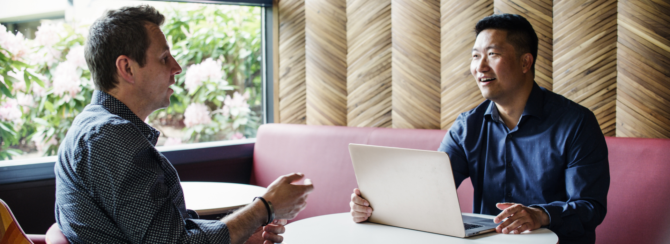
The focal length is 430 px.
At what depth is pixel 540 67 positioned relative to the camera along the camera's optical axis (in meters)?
2.02

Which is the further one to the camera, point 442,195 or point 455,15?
point 455,15

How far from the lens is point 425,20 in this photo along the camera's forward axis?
97.3 inches

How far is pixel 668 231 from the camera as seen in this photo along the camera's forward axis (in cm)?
152

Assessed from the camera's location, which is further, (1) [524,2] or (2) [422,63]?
(2) [422,63]

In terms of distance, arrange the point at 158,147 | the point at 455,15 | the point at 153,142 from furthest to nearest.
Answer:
1. the point at 158,147
2. the point at 455,15
3. the point at 153,142

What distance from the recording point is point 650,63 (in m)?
1.72

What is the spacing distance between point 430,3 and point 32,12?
236 cm

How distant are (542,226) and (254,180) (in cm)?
224

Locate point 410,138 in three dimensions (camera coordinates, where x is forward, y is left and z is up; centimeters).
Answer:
(226, -40, -9)

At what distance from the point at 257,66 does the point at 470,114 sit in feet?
6.79

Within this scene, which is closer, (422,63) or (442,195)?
(442,195)

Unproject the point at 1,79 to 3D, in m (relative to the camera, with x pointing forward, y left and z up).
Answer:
(2.43, 1.89, 0.24)

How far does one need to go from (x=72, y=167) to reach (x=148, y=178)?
0.20 metres

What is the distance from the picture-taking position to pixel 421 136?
2221 mm

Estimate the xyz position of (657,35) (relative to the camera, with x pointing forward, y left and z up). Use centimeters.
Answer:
(171, -129, 35)

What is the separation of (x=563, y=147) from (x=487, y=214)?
1.30 ft

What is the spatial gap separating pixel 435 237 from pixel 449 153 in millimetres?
642

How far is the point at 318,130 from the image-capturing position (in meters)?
2.77

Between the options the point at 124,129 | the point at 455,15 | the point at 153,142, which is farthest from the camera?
the point at 455,15

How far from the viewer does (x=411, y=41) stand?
2.53 m

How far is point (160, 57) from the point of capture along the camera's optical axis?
1316 mm

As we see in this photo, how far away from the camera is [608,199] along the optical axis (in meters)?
1.67
